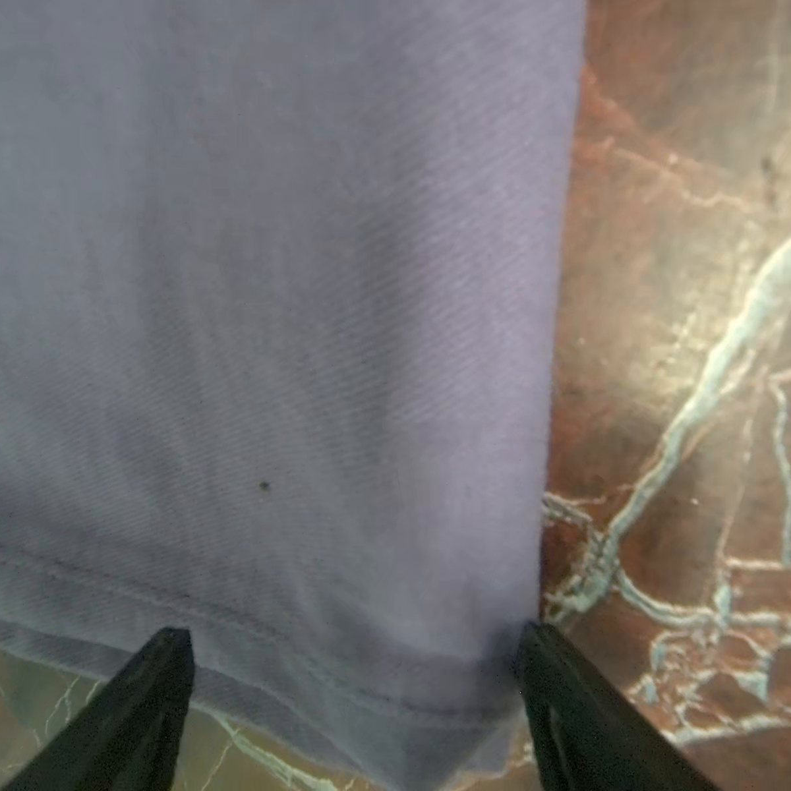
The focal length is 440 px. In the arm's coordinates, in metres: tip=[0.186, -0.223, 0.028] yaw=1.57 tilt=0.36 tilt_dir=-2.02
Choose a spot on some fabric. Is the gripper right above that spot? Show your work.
Fabric: pixel (142, 259)
Going straight down, the gripper lands at: (359, 627)
Error right in the image ≈ -0.050 m
Error up in the image ≈ 0.074 m
Image right, in the arm's axes = (cos(yaw), sin(yaw)) = (cos(1.57), sin(1.57)) = (0.001, 1.000)
Image up, in the arm's axes = (-sin(yaw), cos(yaw)) = (-1.000, 0.001)
Move = error right × image right + error up × image up = -0.050 × (0.001, 1.000) + 0.074 × (-1.000, 0.001) = (-0.074, -0.050) m
Target = tip + move = (0.186, -0.223) + (-0.074, -0.050) = (0.112, -0.273) m
Length of the move = √((-0.074)² + (-0.050)²) = 0.089 m
Lined up (within 0.02 m)? 0.089 ≥ 0.02, so no
